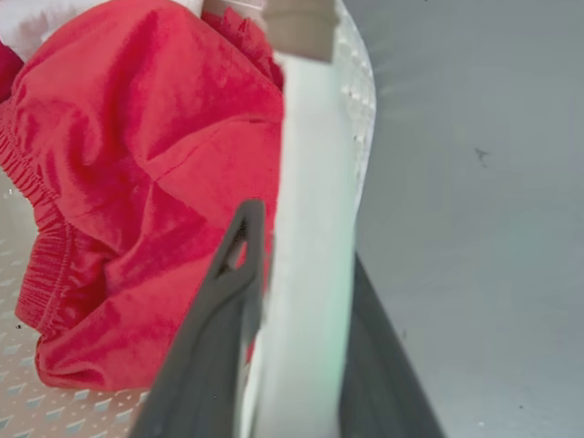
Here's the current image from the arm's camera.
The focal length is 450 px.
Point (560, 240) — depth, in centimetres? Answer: From where the picture was taken, point (560, 240) is about 19.8 centimetres away.
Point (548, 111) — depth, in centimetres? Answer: From where the picture was taken, point (548, 111) is about 19.3 centimetres away.
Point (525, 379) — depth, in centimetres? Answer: From where the picture was taken, point (525, 379) is about 21.0 centimetres away.
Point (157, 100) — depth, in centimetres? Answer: From where the picture was taken, point (157, 100) is about 18.9 centimetres away.
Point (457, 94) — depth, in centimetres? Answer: From where the picture was taken, point (457, 94) is about 20.6 centimetres away.
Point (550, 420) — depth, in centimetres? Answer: From where the picture was taken, point (550, 420) is about 20.9 centimetres away.
